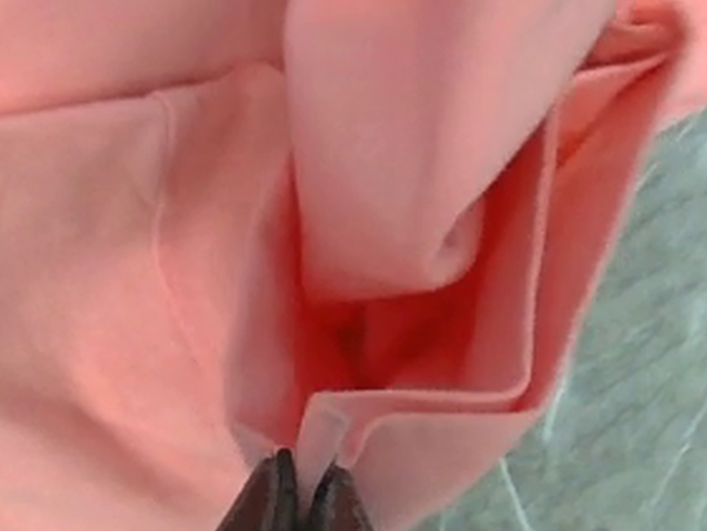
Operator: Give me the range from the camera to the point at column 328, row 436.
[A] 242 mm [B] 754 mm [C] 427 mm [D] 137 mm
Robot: D
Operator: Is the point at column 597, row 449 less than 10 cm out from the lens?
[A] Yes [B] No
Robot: B
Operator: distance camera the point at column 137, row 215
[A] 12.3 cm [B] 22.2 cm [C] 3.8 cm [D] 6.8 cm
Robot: B
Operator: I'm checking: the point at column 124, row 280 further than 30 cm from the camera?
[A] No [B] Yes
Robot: A
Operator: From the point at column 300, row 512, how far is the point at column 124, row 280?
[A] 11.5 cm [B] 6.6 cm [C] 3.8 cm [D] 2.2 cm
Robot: A
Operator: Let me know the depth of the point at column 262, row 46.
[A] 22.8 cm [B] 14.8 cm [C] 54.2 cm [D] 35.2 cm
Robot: A
